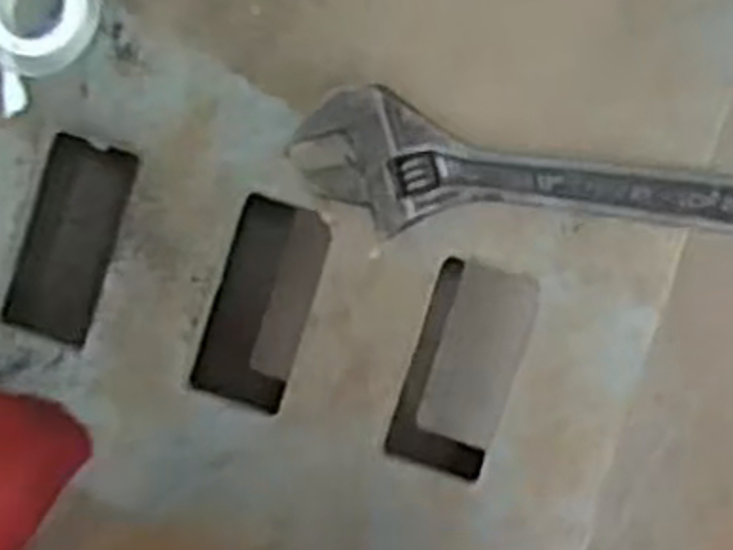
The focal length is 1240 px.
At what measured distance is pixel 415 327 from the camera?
0.633 m

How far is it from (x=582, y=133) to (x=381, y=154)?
101 millimetres

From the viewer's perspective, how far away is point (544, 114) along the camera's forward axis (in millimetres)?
621

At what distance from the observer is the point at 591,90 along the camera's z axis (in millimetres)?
619

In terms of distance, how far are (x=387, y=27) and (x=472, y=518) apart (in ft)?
0.823

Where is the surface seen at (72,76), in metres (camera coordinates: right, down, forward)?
(-0.148, -0.101, 0.661)

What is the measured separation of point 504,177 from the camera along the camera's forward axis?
60.6cm

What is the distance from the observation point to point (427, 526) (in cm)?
61.9

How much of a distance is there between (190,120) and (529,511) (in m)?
0.263

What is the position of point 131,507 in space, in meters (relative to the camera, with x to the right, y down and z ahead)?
(-0.120, 0.120, 0.657)

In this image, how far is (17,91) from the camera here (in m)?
0.669

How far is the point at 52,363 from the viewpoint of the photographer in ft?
2.207

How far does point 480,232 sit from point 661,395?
0.458 meters

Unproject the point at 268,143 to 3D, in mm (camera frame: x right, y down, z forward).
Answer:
(-49, -67, 643)

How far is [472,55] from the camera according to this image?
628 mm

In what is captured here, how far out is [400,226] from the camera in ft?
1.992

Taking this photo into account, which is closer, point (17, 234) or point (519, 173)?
point (519, 173)

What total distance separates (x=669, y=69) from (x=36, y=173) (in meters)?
0.330

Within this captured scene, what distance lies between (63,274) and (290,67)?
211mm
